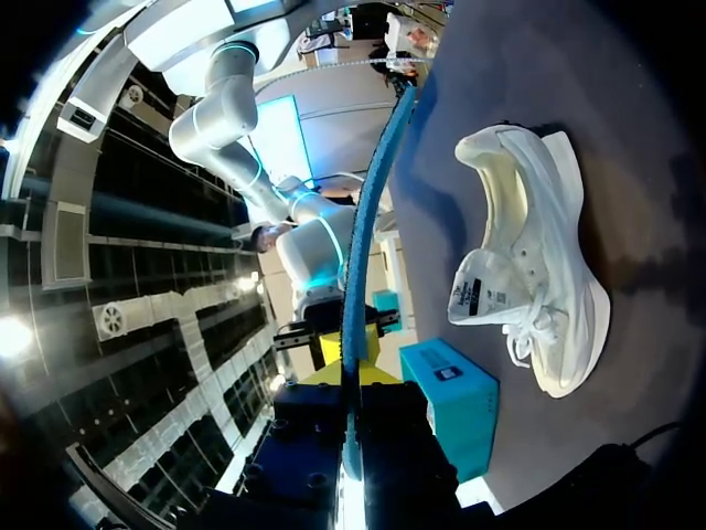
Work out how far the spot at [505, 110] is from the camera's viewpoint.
I'd estimate 20.2 centimetres.
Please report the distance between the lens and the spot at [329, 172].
I'd estimate 213.4 centimetres.
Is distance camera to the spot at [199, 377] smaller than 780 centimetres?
yes
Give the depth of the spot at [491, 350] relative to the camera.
Depth: 37.4 centimetres.
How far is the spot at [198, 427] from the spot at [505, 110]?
503.0 centimetres
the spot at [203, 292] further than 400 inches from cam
no
